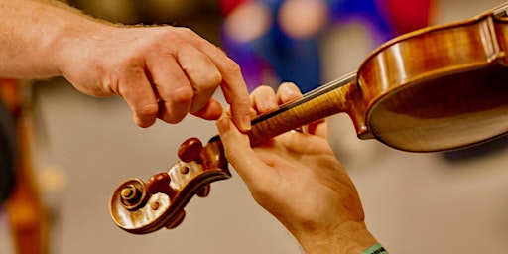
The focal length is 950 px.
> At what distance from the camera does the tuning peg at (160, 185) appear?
802 mm
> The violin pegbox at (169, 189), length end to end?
111 mm
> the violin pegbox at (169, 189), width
41 mm
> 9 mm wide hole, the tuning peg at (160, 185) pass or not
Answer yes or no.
no
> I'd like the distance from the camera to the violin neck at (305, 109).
808 mm
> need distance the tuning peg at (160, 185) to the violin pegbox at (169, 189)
17 mm
